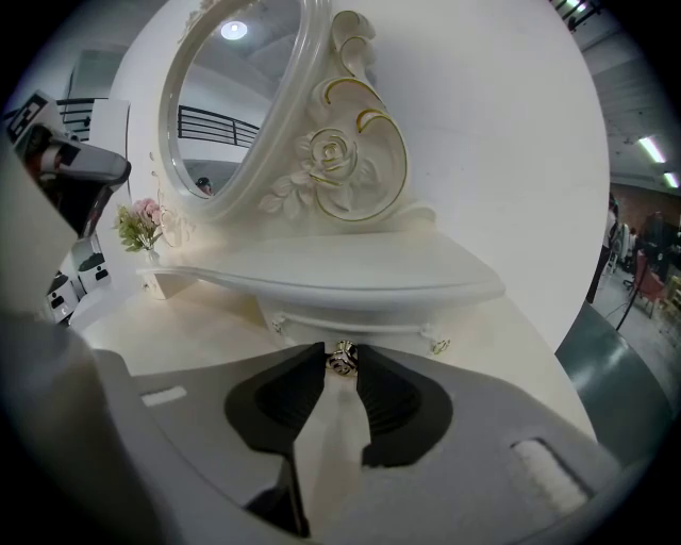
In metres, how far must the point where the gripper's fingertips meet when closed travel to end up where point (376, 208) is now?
0.15

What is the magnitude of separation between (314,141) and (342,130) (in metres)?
0.04

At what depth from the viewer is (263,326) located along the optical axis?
0.19 m

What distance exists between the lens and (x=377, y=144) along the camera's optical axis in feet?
0.50

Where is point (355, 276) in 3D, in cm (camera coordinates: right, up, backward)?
(0.9, -0.5, -9.6)

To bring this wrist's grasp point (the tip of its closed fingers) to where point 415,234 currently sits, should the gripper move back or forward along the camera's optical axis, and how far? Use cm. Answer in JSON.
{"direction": "forward", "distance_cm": 6.8}

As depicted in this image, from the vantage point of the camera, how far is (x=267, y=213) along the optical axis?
0.23 metres

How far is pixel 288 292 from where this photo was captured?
110 millimetres

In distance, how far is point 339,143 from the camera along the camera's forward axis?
15.2cm

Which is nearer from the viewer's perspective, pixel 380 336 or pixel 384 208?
pixel 380 336

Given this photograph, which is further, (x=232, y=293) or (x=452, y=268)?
(x=232, y=293)

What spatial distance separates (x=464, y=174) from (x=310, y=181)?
21.4 cm

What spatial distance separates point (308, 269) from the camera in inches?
4.54

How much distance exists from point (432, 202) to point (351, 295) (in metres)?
0.21

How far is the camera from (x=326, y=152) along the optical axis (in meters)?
0.16

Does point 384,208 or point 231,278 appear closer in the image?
point 231,278

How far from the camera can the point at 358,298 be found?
8.3 centimetres

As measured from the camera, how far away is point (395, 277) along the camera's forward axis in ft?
0.29

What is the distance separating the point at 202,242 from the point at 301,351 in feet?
1.30

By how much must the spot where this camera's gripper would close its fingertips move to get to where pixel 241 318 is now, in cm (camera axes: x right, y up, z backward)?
(-13.6, -2.1, -9.8)

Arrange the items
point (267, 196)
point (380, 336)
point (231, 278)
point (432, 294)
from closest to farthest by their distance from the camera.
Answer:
point (432, 294) < point (380, 336) < point (231, 278) < point (267, 196)

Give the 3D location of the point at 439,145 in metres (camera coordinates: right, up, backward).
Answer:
(0.135, 0.167, -0.169)

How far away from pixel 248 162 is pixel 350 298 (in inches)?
9.46

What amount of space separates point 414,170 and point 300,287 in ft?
0.72

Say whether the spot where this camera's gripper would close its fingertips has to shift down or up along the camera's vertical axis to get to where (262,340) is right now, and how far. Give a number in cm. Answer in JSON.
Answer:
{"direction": "down", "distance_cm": 3.1}

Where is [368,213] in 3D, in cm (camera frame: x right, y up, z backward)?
(3.3, 6.5, -18.7)

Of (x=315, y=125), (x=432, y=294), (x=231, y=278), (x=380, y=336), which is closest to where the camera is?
(x=432, y=294)
